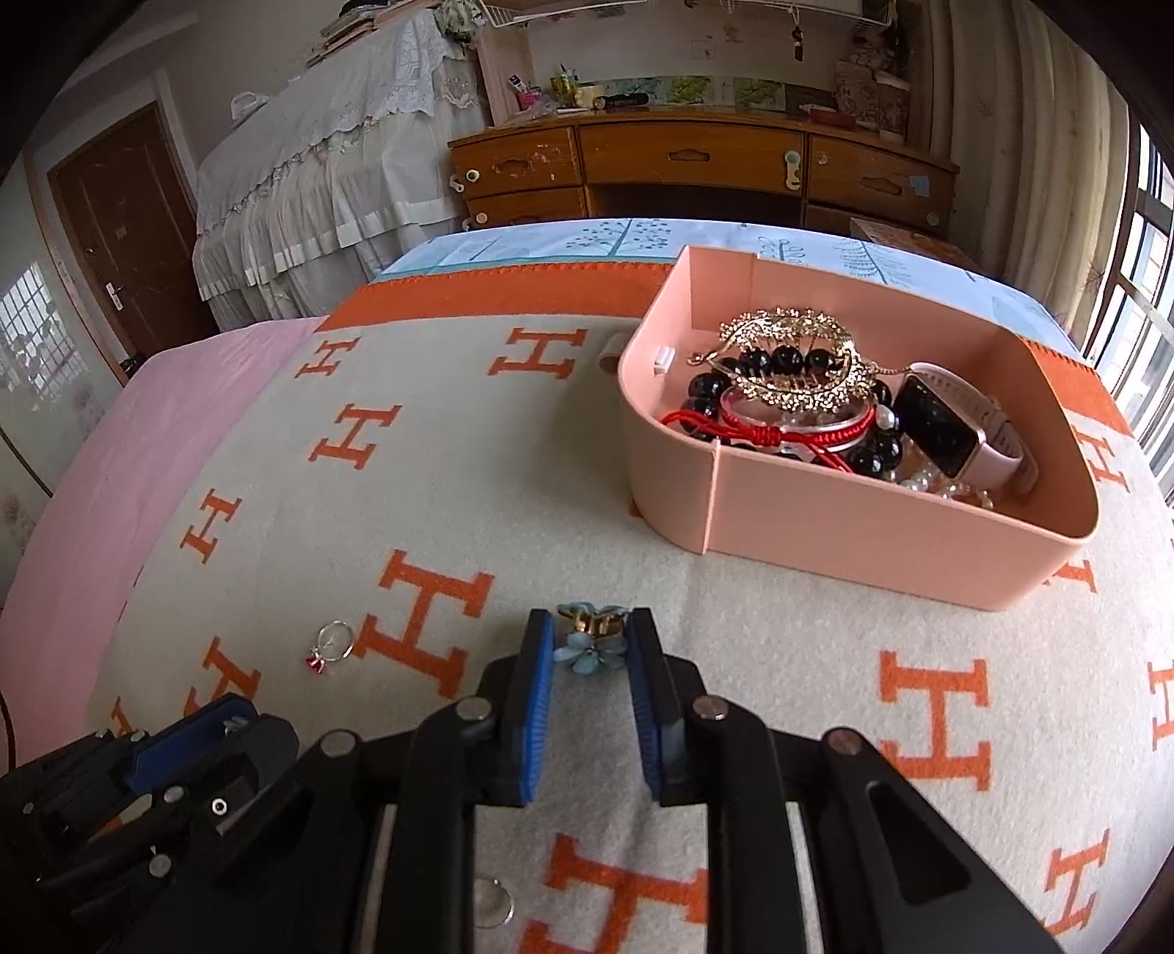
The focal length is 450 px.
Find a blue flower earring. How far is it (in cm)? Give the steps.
Position in the image: (596, 641)
Edges: (587, 675), (594, 606)
Apparent size = √((594 − 587)² + (675 − 606)²) = 69 px
True size ≈ 2.0 cm
Depth = focal length × true size ÷ apparent size = 450 × 2.0 ÷ 69 = 13.0 cm
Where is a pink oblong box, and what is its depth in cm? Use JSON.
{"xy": [706, 498], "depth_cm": 11.9}
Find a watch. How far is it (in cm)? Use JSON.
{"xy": [963, 432], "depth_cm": 11.7}
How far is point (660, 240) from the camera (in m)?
0.308
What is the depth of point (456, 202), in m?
1.006
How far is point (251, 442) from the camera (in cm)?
22.9
